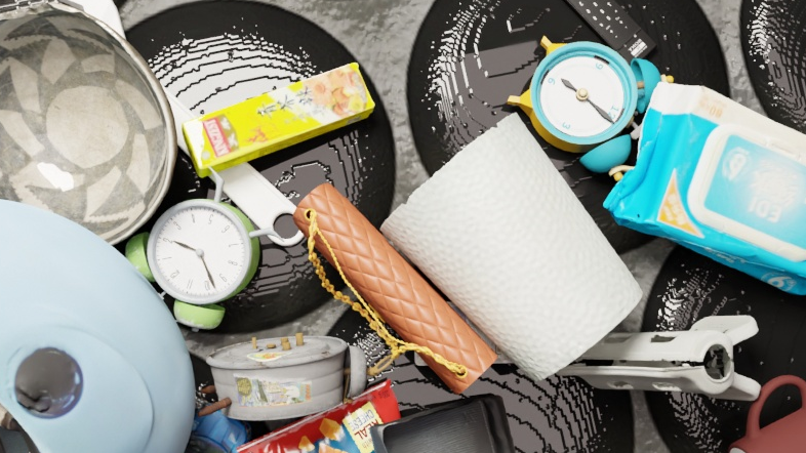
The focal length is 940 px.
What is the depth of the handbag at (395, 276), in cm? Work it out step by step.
Edges: (304, 196), (479, 377)
True span across the line of sight ≈ 18.6 cm
Apparent span = sqrt((479 - 304)^2 + (377 - 196)^2) = 252 px
Depth = focal length * true span / apparent span = 940 * 18.6 / 252 = 69.4 cm
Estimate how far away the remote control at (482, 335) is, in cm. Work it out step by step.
Edges: (412, 361), (511, 361)
True span across the line of sight ≈ 8.0 cm
Apparent span = 511 - 412 = 99 px
Depth = focal length * true span / apparent span = 940 * 8.0 / 99 = 76.0 cm
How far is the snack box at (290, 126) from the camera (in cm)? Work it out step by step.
Edges: (188, 152), (368, 87)
True span across the line of sight ≈ 14.9 cm
Apparent span = sqrt((368 - 188)^2 + (152 - 87)^2) = 191 px
Depth = focal length * true span / apparent span = 940 * 14.9 / 191 = 73.3 cm
